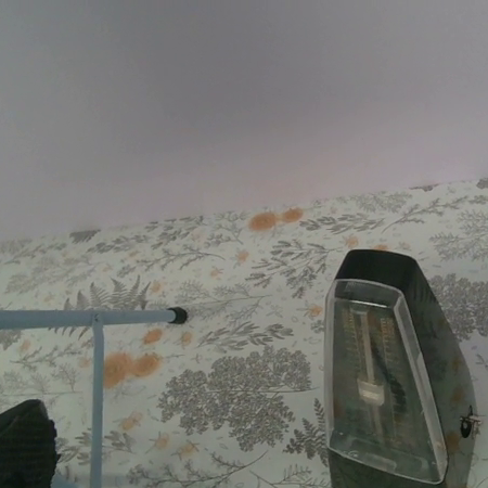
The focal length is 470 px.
1. You're trying to reach the metronome near 399,405. Move left or right?
Going by the photo, right.
2. fingertips to the metronome near 399,405, forward component along the gripper's pointing direction only? No need to be exact.
Still 13 centimeters.
